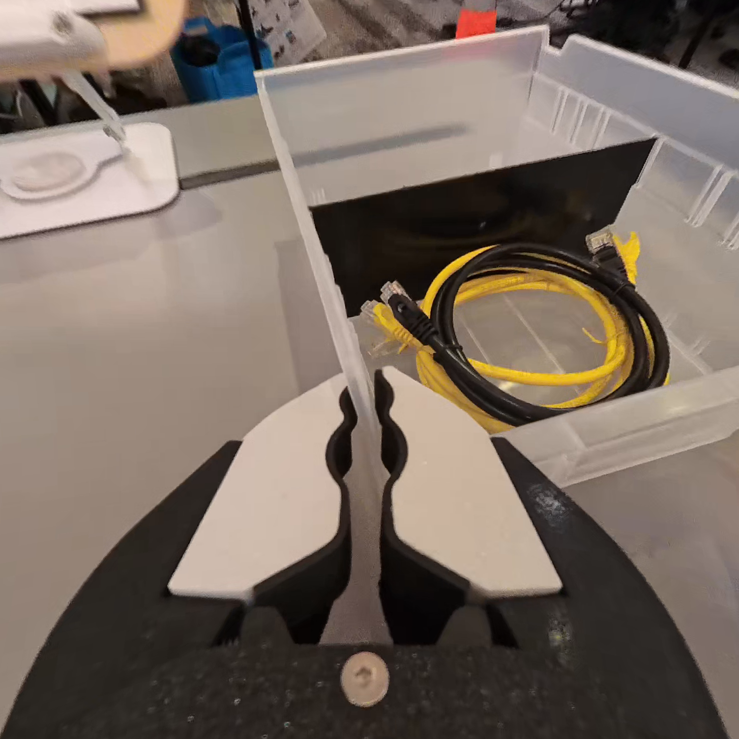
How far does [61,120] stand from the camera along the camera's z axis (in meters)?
2.049

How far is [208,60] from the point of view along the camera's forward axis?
186.7 cm

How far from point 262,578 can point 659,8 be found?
3.584 meters

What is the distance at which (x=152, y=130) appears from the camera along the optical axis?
0.460 m

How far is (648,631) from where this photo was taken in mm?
54

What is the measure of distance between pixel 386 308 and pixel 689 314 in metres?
0.178

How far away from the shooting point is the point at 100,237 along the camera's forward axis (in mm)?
354

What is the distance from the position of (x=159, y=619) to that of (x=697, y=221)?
29.3 centimetres

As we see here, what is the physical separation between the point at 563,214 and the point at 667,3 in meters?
3.347

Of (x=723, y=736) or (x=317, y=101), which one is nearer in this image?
(x=723, y=736)

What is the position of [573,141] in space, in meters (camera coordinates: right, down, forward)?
(0.145, -0.160, 0.299)

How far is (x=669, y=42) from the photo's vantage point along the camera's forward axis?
8.310 feet

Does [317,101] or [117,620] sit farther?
[317,101]

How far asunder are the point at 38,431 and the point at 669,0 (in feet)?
11.845

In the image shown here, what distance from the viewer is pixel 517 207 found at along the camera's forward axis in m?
0.242

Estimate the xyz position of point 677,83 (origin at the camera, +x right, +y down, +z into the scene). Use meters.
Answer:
(0.163, -0.149, 0.224)

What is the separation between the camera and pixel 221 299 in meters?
0.307

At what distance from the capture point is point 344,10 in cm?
293.3

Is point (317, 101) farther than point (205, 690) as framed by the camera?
Yes

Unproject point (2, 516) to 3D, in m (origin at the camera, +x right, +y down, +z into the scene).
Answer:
(-0.199, 0.081, 0.209)

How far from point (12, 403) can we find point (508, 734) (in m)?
0.324
